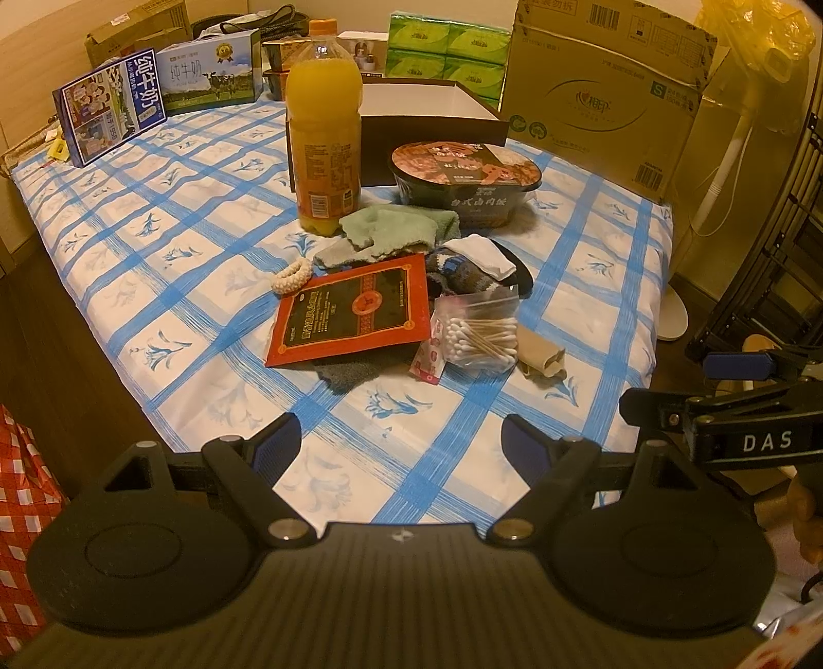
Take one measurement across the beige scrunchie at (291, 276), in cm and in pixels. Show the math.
Physical size ≈ 5.1 cm
Edges: (274, 292), (312, 264)
Size in the image = √((312 - 274)² + (292 - 264)²) = 47 px
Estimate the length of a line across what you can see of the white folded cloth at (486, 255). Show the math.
Physical size ≈ 7.3 cm
Edges: (459, 238), (513, 272)
Size in the image = √((513 - 459)² + (272 - 238)²) = 64 px
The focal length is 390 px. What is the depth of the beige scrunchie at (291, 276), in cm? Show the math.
Depth = focal length · physical size / size in the image = 390 · 5.1 / 47 = 42.3 cm
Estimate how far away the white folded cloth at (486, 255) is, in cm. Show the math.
Depth = focal length · physical size / size in the image = 390 · 7.3 / 64 = 44.5 cm
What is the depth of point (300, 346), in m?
0.36
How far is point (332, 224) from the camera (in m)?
0.48
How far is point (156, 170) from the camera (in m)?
0.60
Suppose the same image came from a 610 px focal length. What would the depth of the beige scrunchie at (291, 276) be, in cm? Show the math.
Depth = focal length · physical size / size in the image = 610 · 5.1 / 47 = 66.2 cm
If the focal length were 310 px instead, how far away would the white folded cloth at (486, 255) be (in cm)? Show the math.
Depth = focal length · physical size / size in the image = 310 · 7.3 / 64 = 35.4 cm
